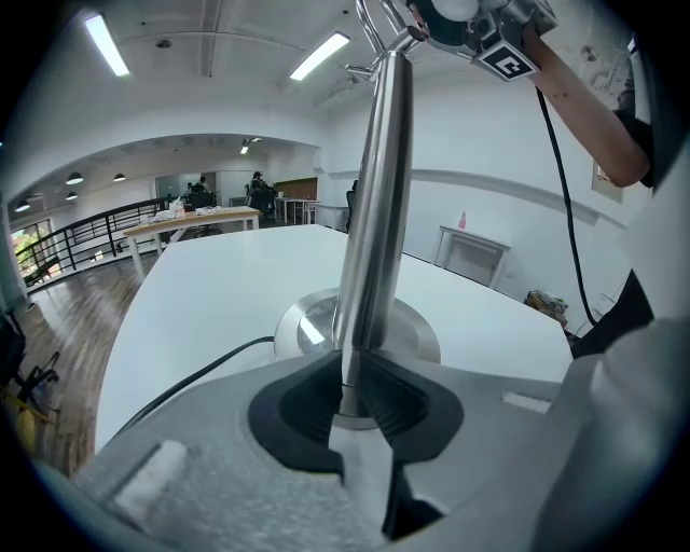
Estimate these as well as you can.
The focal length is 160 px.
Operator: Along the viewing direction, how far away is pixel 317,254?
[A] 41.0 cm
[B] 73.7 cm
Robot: [A]
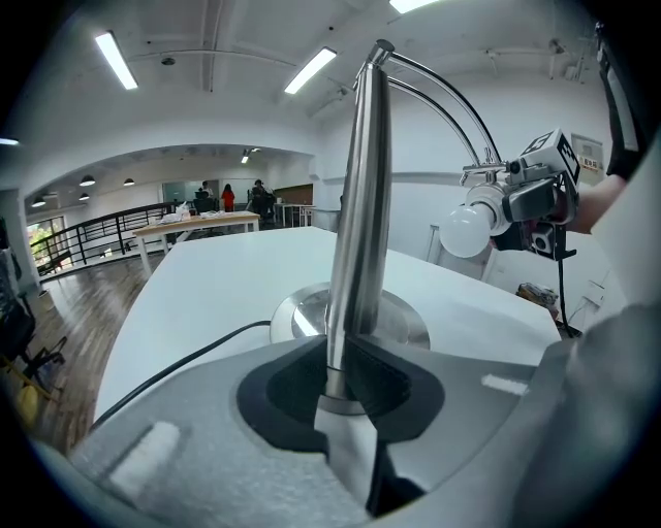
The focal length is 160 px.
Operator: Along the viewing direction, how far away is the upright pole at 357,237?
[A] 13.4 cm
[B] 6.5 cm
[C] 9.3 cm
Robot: [C]
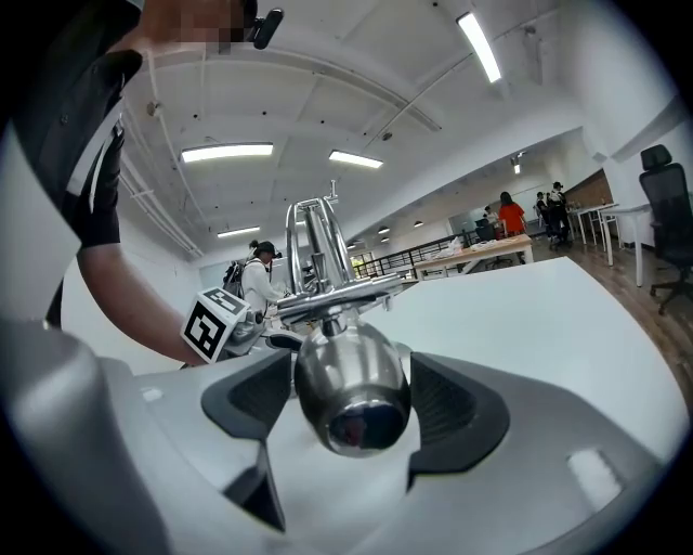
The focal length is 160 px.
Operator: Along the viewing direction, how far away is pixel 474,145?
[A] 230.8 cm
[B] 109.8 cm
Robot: [A]
